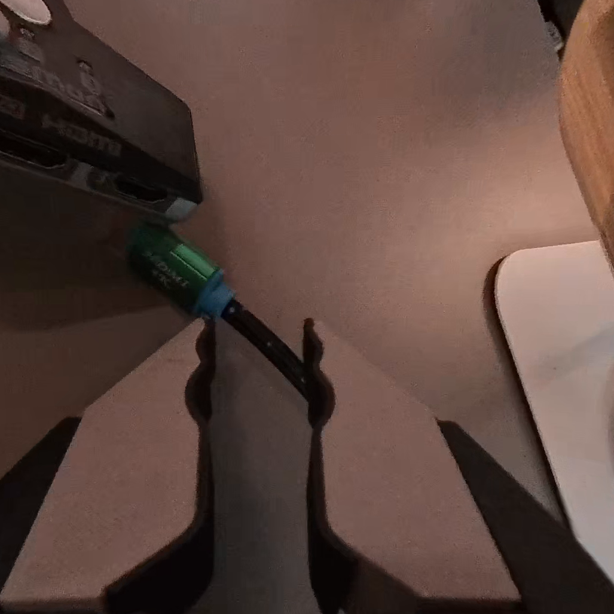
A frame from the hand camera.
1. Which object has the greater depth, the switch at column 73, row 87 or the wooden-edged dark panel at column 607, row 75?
wooden-edged dark panel
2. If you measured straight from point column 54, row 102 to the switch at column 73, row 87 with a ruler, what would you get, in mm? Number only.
9
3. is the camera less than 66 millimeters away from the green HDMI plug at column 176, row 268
no
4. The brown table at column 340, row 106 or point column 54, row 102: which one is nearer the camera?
point column 54, row 102
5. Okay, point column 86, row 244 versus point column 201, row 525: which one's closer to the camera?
point column 201, row 525
